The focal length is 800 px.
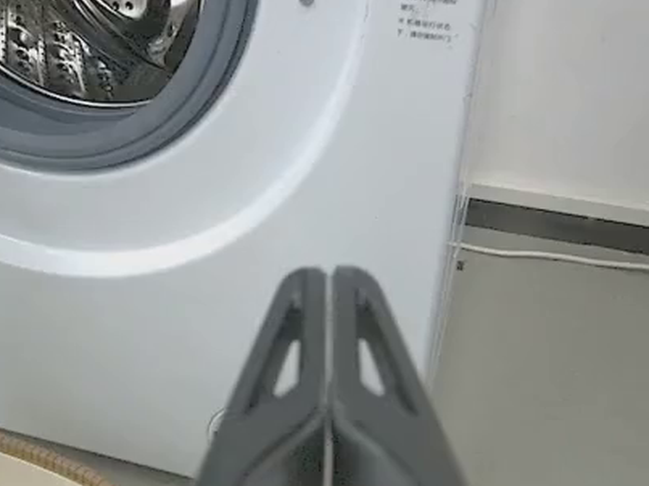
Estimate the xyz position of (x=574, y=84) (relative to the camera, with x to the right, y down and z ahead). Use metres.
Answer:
(0.304, -0.193, 0.966)

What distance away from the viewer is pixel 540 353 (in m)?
0.90

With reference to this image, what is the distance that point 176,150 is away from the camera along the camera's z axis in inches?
20.93

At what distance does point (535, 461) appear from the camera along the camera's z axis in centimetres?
76.9

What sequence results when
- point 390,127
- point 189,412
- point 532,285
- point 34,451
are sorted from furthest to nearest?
point 532,285, point 189,412, point 34,451, point 390,127

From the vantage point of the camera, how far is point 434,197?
0.48m

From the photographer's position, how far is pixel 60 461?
54.6cm

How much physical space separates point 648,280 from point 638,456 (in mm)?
314

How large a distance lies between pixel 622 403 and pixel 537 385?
8.8 cm

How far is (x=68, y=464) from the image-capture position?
0.54 m

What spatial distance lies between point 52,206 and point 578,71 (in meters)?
0.65

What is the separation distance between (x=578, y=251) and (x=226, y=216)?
0.67m

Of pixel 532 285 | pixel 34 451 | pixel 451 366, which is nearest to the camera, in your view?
pixel 34 451

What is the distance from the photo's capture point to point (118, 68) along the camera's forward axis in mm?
567

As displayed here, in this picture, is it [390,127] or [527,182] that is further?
[527,182]

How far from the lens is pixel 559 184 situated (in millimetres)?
1042

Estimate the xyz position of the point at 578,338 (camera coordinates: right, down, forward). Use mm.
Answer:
(297, 111, 926)

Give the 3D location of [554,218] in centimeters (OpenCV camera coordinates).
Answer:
(31.0, -3.4, 106.7)

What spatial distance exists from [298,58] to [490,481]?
46.5 cm

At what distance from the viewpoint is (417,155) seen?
464 millimetres

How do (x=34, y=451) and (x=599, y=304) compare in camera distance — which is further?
(x=599, y=304)

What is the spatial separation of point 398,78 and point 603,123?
2.034 feet
